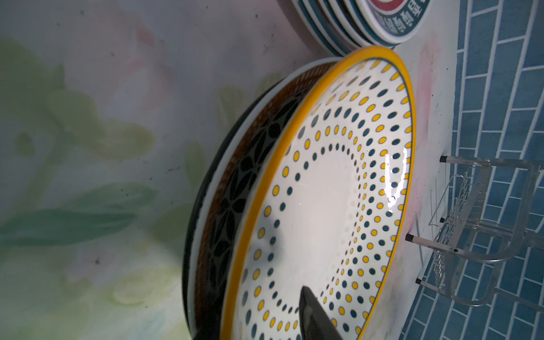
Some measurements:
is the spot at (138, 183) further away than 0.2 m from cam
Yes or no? no
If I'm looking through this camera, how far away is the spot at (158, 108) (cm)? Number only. 9.5
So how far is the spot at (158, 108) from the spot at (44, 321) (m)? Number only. 0.104
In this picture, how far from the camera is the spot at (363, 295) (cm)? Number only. 17.3
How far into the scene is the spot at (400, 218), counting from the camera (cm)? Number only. 17.8
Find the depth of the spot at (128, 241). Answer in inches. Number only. 3.9
